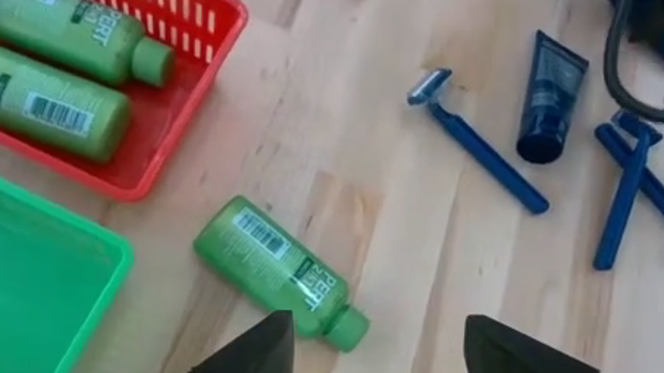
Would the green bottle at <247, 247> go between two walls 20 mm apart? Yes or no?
no
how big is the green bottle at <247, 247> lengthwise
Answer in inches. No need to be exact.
around 4 in
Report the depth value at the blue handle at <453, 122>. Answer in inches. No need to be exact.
around 12 in
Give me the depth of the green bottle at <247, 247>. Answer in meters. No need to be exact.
around 0.24 m
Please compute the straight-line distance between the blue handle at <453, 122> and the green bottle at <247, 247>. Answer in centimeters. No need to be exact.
around 15 cm
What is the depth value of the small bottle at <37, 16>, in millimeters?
around 229 mm
